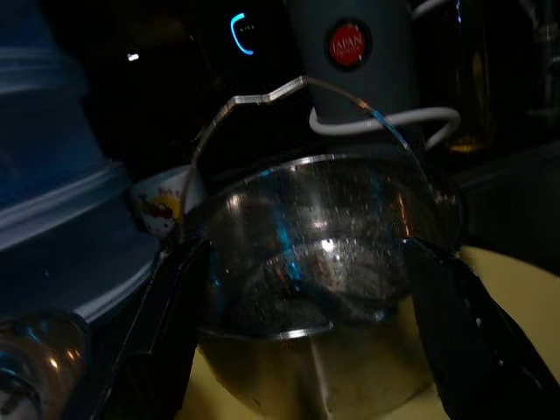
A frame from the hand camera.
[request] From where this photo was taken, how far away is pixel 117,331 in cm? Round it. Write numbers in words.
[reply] seven centimetres
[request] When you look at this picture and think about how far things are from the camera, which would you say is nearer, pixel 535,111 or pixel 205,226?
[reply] pixel 205,226
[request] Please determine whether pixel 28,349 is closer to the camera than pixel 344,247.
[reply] yep
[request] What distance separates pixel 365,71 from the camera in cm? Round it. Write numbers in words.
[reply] thirty-five centimetres
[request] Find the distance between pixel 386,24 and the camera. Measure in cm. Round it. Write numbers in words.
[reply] thirty-four centimetres
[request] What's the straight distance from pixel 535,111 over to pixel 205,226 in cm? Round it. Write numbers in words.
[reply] forty-eight centimetres
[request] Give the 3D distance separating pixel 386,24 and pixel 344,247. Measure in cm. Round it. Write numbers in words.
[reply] twenty-four centimetres
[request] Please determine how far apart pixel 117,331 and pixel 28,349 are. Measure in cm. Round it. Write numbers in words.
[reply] thirteen centimetres
